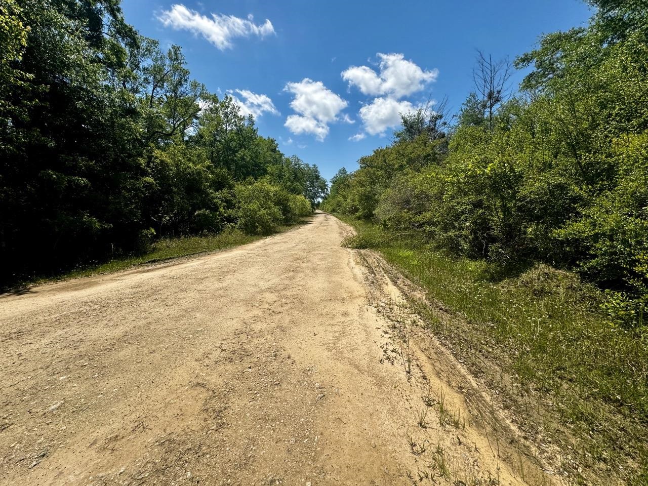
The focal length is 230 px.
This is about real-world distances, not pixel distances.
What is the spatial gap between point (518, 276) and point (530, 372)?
11.5 feet

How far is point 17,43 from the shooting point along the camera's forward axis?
6113 millimetres

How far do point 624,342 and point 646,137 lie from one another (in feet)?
12.5

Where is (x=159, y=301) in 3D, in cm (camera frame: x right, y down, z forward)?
(-395, 142, 552)

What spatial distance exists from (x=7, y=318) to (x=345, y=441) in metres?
7.07

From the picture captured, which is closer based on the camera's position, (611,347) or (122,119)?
(611,347)

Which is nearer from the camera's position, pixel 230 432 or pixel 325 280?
pixel 230 432

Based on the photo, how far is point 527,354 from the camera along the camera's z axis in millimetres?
3572

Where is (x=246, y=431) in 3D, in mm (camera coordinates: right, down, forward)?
(-850, 2072, 2535)

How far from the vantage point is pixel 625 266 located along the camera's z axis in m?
3.85

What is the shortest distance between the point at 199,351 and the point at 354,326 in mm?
2814

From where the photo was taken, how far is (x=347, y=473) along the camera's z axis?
7.03ft

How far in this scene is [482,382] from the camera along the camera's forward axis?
3230mm

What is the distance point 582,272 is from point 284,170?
42985mm

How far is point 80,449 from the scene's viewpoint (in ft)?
7.55

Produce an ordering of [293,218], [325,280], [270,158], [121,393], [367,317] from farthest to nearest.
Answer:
[270,158] > [293,218] > [325,280] > [367,317] > [121,393]

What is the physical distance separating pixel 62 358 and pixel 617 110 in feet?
40.3

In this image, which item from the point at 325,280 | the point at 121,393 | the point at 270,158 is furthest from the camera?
the point at 270,158

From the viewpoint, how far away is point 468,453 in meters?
2.33

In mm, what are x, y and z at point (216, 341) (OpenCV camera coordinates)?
(-1908, 1746, 4082)

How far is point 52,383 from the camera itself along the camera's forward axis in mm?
3098

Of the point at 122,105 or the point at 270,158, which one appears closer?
the point at 122,105

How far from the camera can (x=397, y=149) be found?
80.2ft
